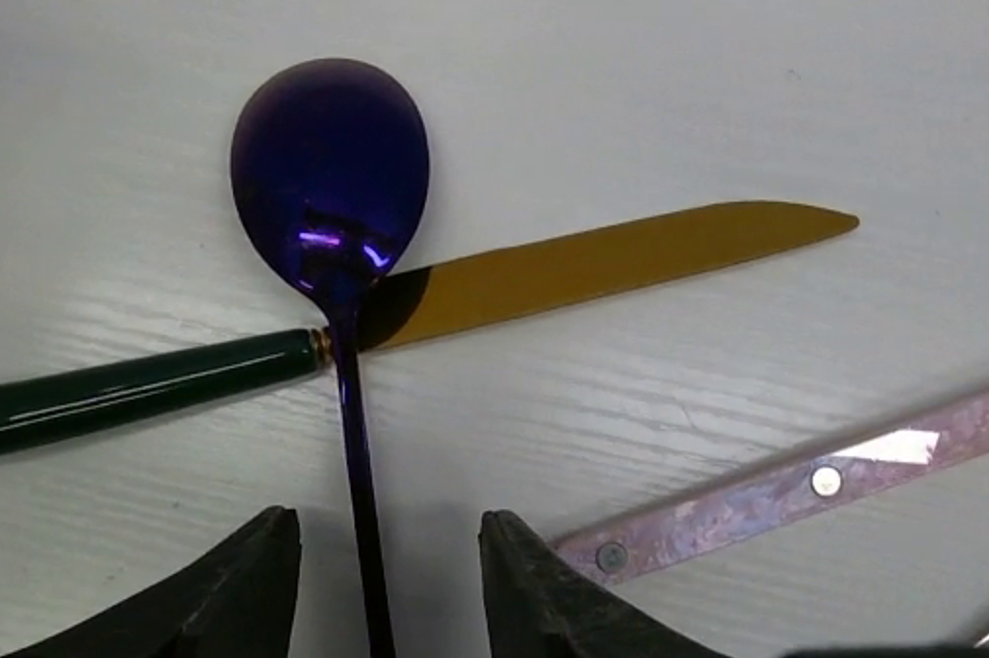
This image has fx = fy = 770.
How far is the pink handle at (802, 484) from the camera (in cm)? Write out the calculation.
True size ≈ 1.1 cm
Edge pixels: (795, 463), (812, 513)
Size in the image = √((812 − 795)² + (513 − 463)²) = 53 px
Distance = focal length × true size / size in the image = 770 × 1.1 / 53 = 16.0 cm
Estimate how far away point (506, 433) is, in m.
0.16
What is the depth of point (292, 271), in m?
0.15
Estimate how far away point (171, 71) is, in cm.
15.7
